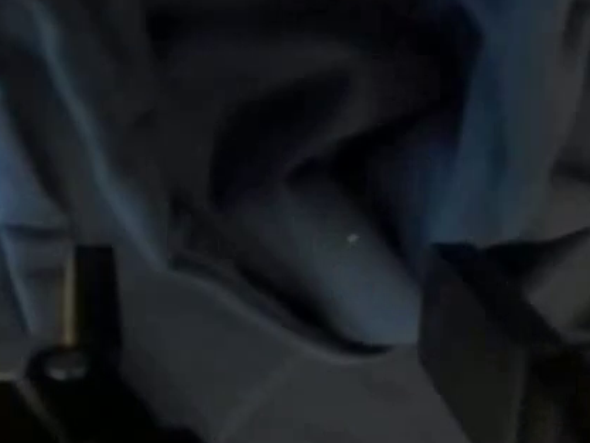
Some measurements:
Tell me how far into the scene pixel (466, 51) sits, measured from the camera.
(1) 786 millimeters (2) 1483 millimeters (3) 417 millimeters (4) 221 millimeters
(4) 221 millimeters
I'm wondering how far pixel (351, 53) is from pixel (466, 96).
25 millimeters
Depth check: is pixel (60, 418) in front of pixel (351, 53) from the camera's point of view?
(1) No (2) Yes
(2) Yes
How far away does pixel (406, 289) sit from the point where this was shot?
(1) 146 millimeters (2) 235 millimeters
(2) 235 millimeters
